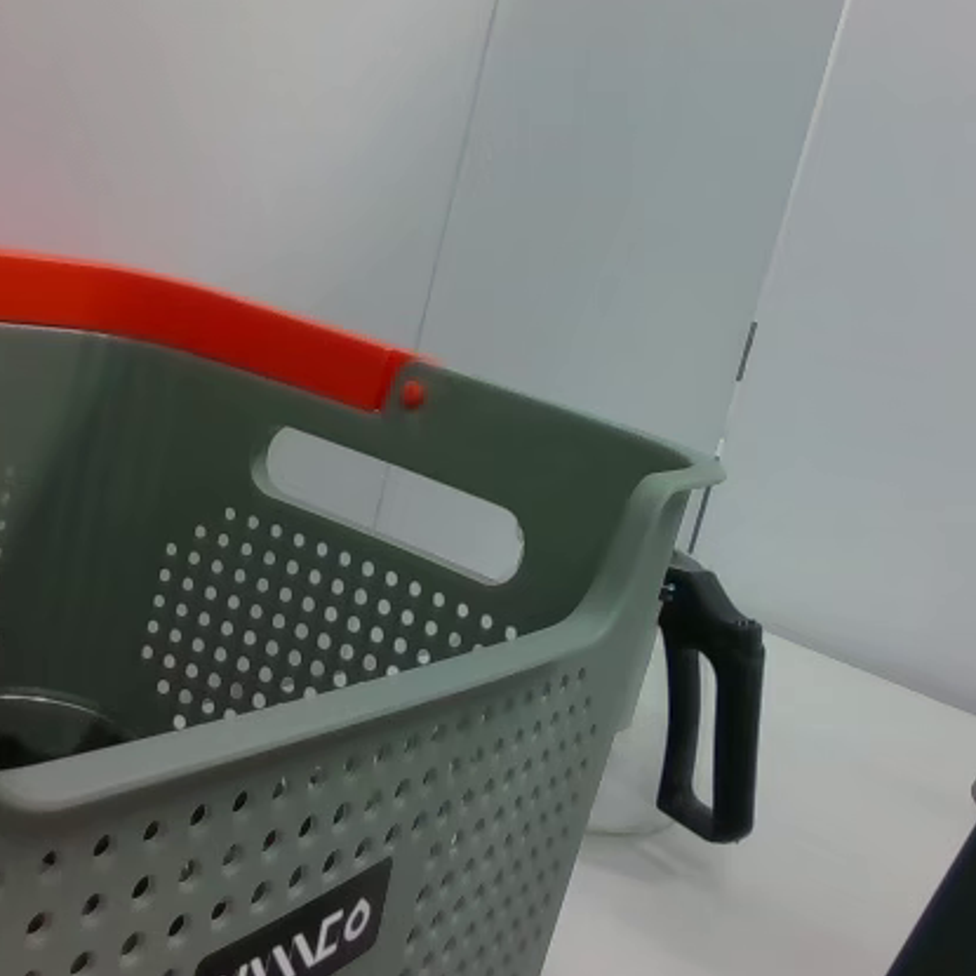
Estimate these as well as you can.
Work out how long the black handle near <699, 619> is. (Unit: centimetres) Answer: 10.9 centimetres.
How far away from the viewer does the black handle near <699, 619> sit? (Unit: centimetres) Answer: 58.3 centimetres.
